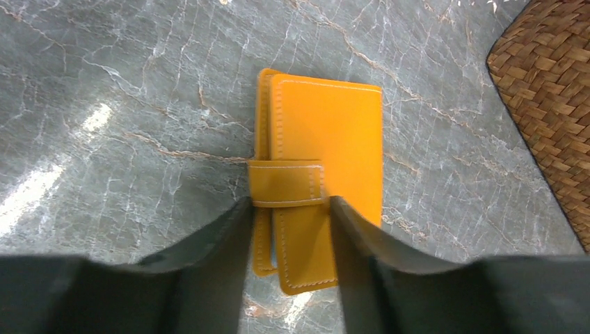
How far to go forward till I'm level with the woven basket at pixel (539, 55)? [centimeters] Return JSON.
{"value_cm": 10.8}
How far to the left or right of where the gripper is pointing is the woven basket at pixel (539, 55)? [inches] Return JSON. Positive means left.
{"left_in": -6.7}
